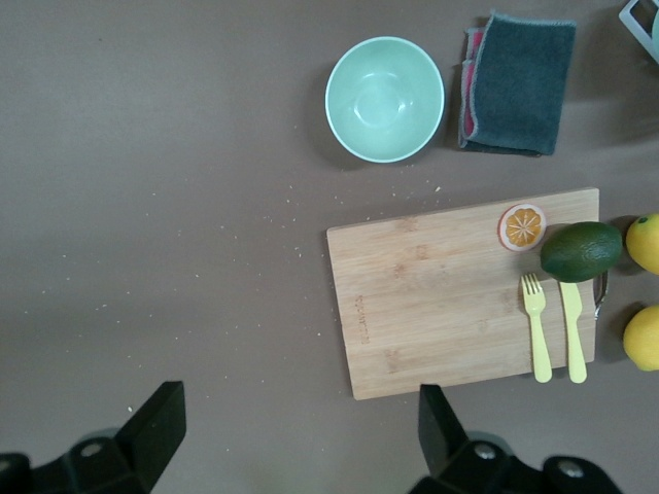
camera depth of the surface at 131,179 ... 18.3 inches
measured distance the surface at 395,175 to the surface at 451,383 ... 11.4 inches
lens-to-surface at 279,458 distance ... 22.6 inches
distance between the surface at 66,238 and the surface at 131,179 ... 4.4 inches
the surface at 451,383 z distance from camera ... 21.1 inches
sensor-to-surface at 76,355 distance ... 20.6 inches
